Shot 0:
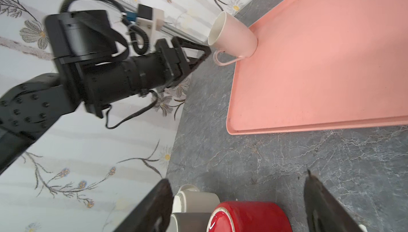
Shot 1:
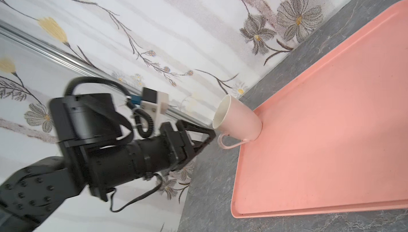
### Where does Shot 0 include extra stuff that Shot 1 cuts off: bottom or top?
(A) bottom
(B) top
A

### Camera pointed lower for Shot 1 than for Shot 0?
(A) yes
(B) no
B

